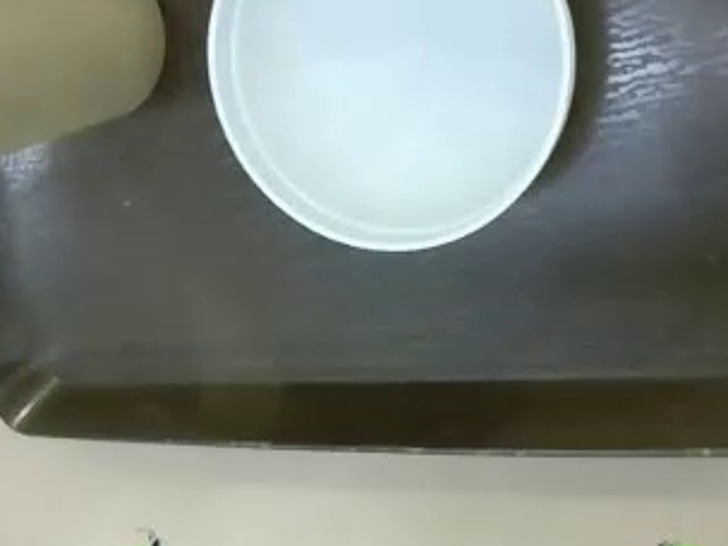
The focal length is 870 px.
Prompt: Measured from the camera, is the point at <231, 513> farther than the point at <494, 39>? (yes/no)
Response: yes

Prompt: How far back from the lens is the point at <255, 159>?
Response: 28.5 centimeters

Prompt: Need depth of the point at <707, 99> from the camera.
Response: 26.5 centimeters

